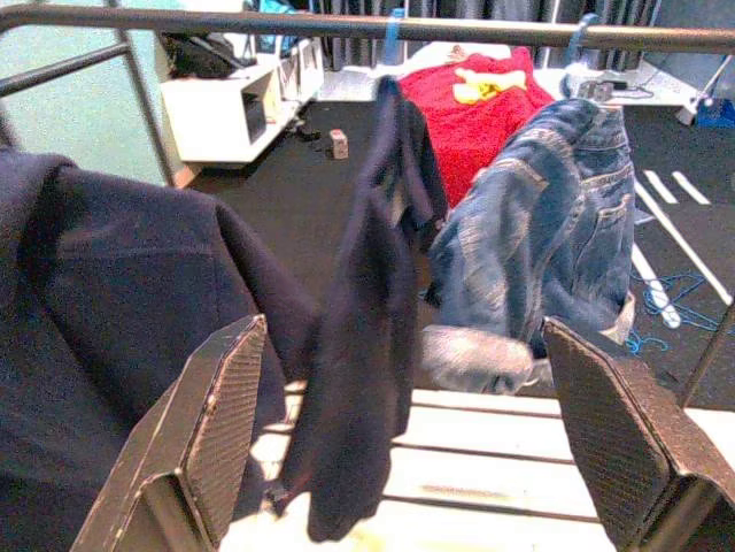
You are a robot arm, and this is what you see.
Out of the spot at pixel (391, 200) and the spot at pixel (685, 512), which one is the farther away?

spot at pixel (391, 200)

Out of the spot at pixel (717, 492) and the spot at pixel (231, 357), which one is the farther away?

spot at pixel (231, 357)

Out of the spot at pixel (547, 156) and the spot at pixel (664, 397), which one is the farther away?

spot at pixel (547, 156)

